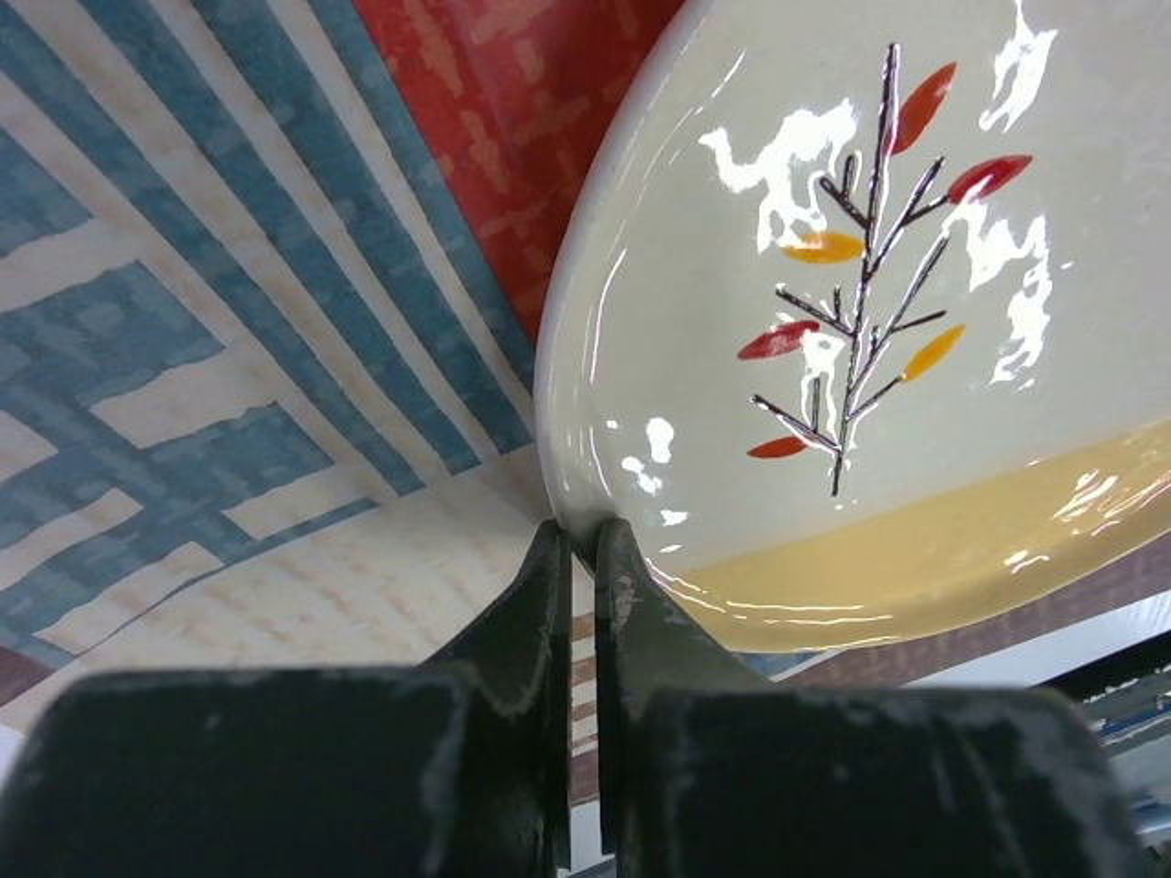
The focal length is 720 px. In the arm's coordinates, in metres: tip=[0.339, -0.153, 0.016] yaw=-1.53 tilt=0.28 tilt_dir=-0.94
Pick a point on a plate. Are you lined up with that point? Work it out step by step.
Plate: at (855, 352)
Where the gripper would land: (581, 518)
Error right in the picture ≈ 0.053 m
Error up in the picture ≈ 0.036 m
Picture right, in the arm's axes = (cos(yaw), sin(yaw)) = (cos(-1.53), sin(-1.53)) = (0.041, -0.999)
Picture up, in the arm's axes = (-sin(yaw), cos(yaw)) = (0.999, 0.041)
Move = error right · picture right + error up · picture up = 0.053 · (0.041, -0.999) + 0.036 · (0.999, 0.041) = (0.038, -0.051) m
New position = tip + move = (0.339, -0.153) + (0.038, -0.051) = (0.377, -0.204) m
Length of the move = √(0.038² + (-0.051)²) = 0.064 m
Lined up (within 0.02 m)? 0.064 ≥ 0.02, so no
